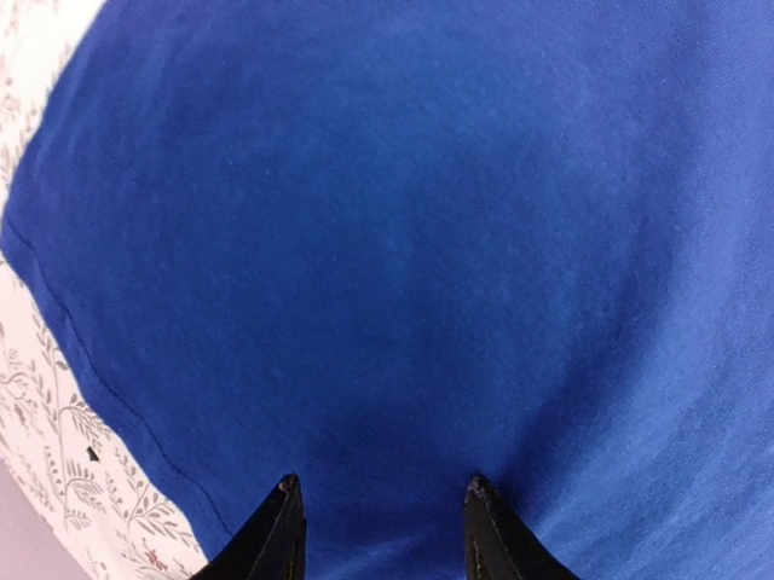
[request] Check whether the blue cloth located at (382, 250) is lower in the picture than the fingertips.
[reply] no
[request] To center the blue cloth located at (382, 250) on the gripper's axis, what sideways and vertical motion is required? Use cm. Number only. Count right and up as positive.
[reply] -0.1, 5.7
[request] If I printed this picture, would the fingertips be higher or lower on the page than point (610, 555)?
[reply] higher
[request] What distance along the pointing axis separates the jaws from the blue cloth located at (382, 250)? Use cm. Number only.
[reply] 1.7
